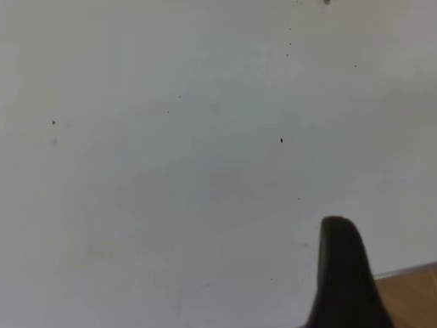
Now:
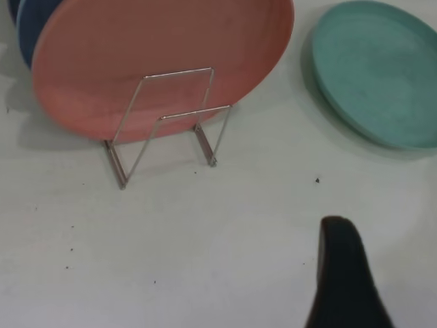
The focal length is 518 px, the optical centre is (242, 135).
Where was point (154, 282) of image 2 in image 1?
[356, 67]
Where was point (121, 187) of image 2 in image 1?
[326, 2]
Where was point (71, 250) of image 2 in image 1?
[291, 46]
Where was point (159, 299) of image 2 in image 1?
[360, 78]
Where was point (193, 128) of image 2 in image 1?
out of view
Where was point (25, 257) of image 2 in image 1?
[258, 48]
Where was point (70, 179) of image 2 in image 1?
out of view
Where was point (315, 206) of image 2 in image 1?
out of view
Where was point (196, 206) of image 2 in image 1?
[390, 14]
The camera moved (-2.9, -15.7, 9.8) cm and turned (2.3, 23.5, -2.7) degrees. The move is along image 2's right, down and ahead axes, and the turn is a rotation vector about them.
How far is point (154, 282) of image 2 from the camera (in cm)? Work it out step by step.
In image 1: (356, 67)
Lens distortion: small
Without the rotation = (356, 67) rotated by (-2.3, -23.5, 2.7) degrees = (143, 89)
Disparity in y = 89 - 282 = -193 px
Pixels from centre = 89 - 135 = -46 px
Depth = (focal length · move down - pixels from centre · move ahead) / disparity = (518 · (-15.7) - (-46) · 9.8) / (-193) = (-8132.6 - (-450.8)) / (-193) = -7681.8 / (-193) = 39.8 cm
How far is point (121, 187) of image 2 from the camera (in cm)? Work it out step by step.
In image 1: (326, 2)
Lens distortion: small
Without the rotation = (326, 2) rotated by (-2.3, -23.5, 2.7) degrees = (116, 21)
Disparity in y = 21 - 187 = -166 px
Pixels from centre = 21 - 135 = -114 px
Depth = (focal length · move down - pixels from centre · move ahead) / disparity = (518 · (-15.7) - (-114) · 9.8) / (-166) = (-8132.6 - (-1117.2)) / (-166) = -7015.4 / (-166) = 42.3 cm
